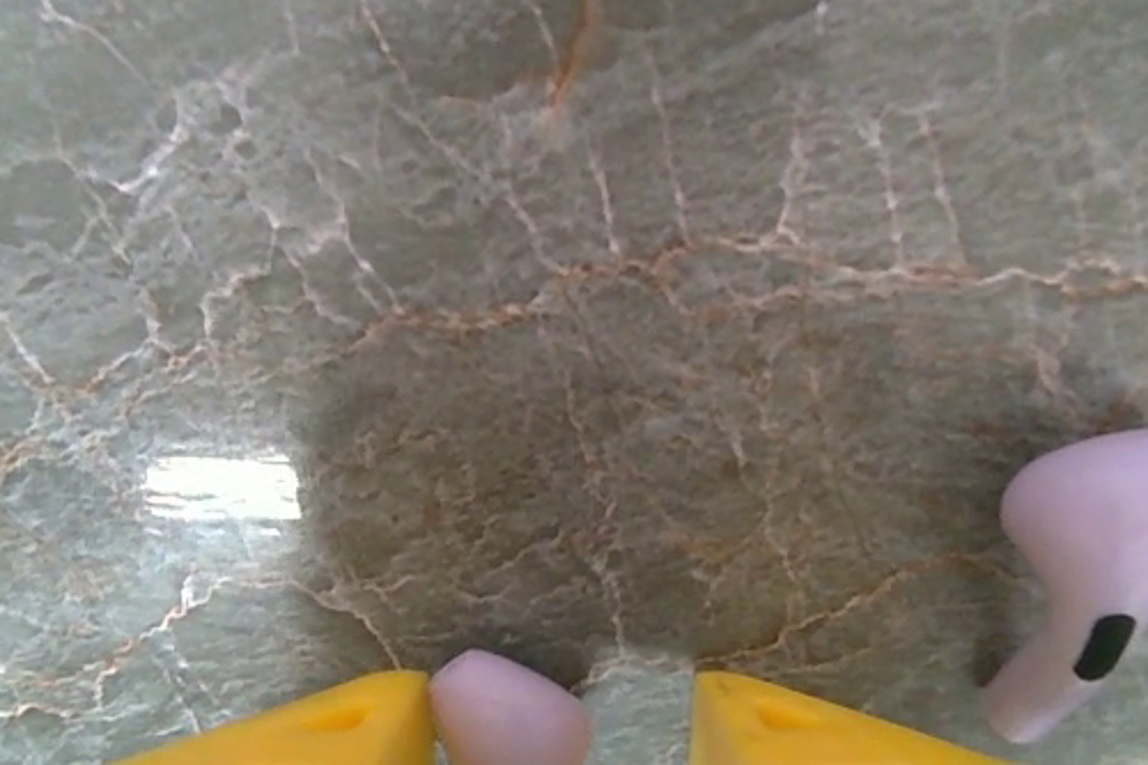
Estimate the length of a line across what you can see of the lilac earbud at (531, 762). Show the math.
Physical size ≈ 1.3 cm
Edges: (447, 761), (580, 763)
Size in the image = √((580 - 447)² + (763 - 761)²) = 133 px
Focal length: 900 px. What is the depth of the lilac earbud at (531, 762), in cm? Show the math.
Distance = focal length × physical size / size in the image = 900 × 1.3 / 133 = 8.8 cm
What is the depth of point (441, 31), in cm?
6.9
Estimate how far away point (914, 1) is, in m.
0.066
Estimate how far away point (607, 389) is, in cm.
7.9
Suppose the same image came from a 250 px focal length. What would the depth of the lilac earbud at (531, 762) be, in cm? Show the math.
Distance = focal length × physical size / size in the image = 250 × 1.3 / 133 = 2.4 cm
